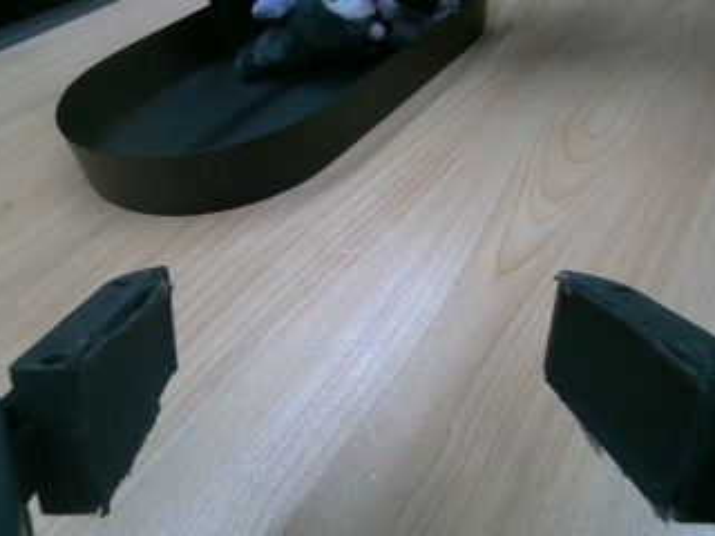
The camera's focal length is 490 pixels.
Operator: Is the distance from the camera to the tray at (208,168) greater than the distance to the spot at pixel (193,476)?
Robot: Yes
